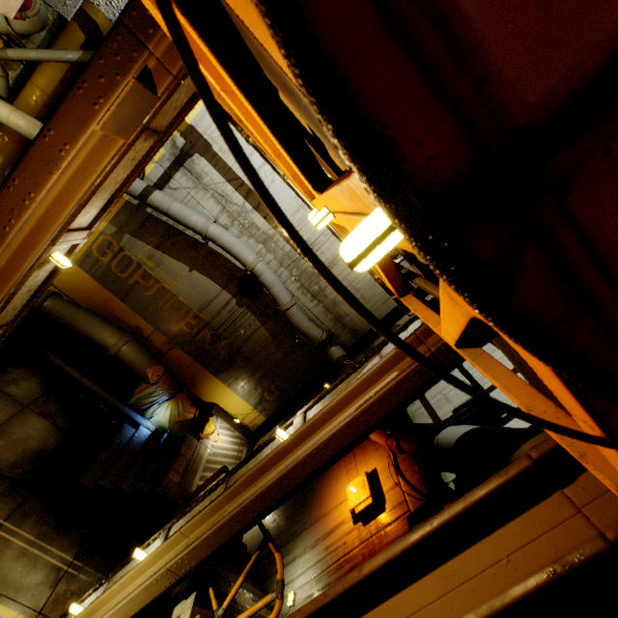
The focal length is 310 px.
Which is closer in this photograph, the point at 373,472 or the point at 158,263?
the point at 373,472

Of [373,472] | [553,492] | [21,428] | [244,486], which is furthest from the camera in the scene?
[21,428]

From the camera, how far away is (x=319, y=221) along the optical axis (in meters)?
1.69

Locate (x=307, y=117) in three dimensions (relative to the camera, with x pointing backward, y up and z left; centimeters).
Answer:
(-98, 61, 0)

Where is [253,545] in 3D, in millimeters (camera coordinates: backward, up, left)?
(-7305, -5581, 1313)

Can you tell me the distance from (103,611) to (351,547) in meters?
3.82

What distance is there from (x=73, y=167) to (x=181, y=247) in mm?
6969

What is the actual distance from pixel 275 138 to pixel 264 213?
835cm

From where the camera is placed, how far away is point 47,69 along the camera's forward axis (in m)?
7.73

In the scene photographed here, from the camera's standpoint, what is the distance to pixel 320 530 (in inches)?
242

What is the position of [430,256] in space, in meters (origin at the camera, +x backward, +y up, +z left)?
(-0.40, 0.07, -0.16)

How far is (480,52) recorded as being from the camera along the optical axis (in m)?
0.31

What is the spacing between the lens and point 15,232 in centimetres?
250

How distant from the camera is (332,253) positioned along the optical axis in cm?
962

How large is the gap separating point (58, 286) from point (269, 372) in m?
7.20

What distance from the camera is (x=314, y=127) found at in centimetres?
102

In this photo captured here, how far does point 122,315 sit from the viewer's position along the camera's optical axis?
32.9 feet

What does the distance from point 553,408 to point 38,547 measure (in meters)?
8.88

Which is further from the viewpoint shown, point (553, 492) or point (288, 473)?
point (288, 473)

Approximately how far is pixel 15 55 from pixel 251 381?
35.1ft

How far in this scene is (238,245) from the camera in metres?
8.32

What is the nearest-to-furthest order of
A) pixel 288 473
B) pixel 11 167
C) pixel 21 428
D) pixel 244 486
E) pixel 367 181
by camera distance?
pixel 367 181
pixel 288 473
pixel 244 486
pixel 21 428
pixel 11 167

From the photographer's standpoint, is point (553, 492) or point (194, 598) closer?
point (553, 492)
